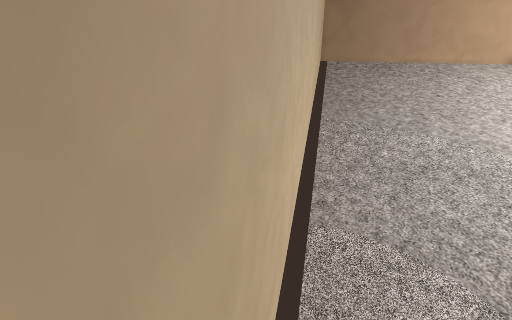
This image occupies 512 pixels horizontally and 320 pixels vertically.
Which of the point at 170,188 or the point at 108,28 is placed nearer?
the point at 108,28

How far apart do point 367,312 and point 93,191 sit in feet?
5.589

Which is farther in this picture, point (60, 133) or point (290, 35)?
point (290, 35)

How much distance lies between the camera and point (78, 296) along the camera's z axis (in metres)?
0.193

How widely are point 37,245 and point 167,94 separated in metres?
0.166

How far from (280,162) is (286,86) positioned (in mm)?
295

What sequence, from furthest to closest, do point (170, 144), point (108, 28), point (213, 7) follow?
point (213, 7) → point (170, 144) → point (108, 28)

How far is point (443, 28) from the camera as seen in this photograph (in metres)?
4.174

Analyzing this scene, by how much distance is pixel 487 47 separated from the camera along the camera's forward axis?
4.187 m

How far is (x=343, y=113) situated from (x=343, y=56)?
1.890 meters

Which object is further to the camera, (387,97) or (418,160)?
(387,97)

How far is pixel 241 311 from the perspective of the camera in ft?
2.274

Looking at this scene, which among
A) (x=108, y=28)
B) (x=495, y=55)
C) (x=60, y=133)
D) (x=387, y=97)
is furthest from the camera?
(x=495, y=55)

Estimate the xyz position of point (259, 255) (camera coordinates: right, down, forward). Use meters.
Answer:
(0.011, 0.291, 0.864)

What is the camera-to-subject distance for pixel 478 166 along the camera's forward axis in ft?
7.965

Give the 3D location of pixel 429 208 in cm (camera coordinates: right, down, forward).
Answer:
(127.5, 35.6, 208.3)

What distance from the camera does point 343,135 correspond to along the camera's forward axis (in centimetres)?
293.7

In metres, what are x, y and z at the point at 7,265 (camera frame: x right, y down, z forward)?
(-0.128, 0.054, 0.146)

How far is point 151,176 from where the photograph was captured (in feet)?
0.865

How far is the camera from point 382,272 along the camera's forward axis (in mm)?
1702

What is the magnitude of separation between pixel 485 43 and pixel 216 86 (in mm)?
5339

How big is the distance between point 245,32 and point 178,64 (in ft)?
0.848

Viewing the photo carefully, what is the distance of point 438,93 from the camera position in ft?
11.806
